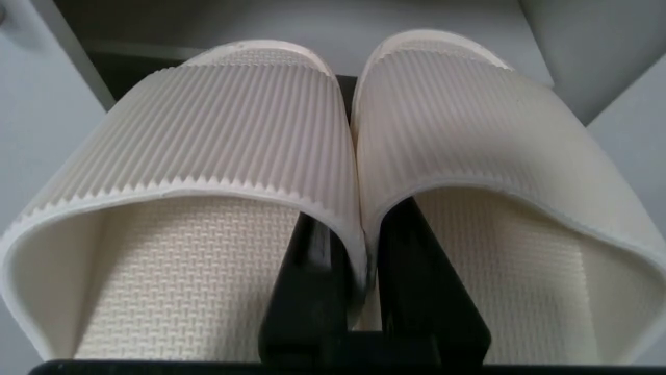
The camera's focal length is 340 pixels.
camera depth of the point at (77,283): 15.0cm
camera depth of the point at (66,285): 14.5cm
camera depth of the point at (70,308): 14.6cm
camera depth of the point at (72,277): 14.7cm
Euclidean the point at (77,283)–the point at (66,285): 0.5cm
